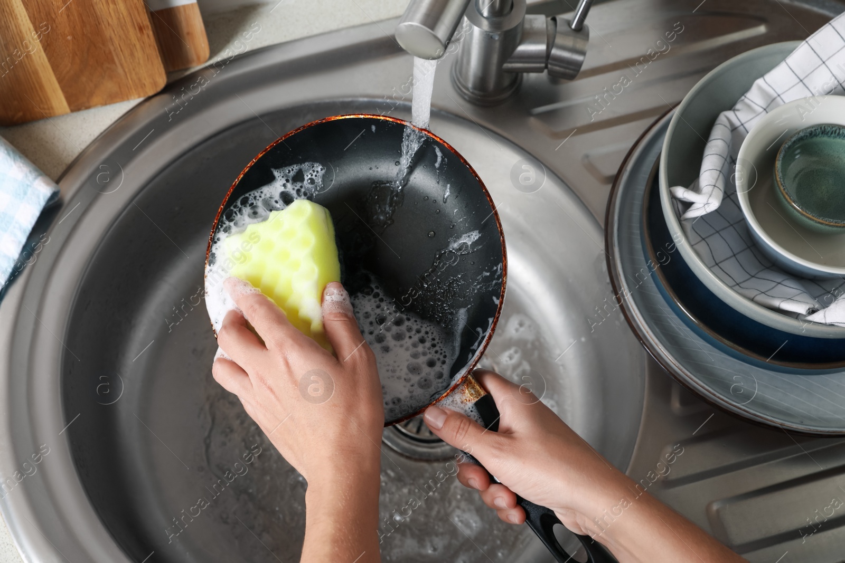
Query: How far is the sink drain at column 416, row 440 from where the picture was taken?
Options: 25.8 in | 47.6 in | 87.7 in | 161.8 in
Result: 25.8 in
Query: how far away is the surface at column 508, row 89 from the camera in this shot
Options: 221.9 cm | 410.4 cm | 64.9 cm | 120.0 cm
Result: 64.9 cm
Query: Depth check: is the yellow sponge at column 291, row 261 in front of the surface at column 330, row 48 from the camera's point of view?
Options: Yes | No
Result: Yes
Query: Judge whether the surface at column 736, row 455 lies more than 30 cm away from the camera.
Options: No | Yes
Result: Yes
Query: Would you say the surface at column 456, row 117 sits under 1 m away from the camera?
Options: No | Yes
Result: Yes
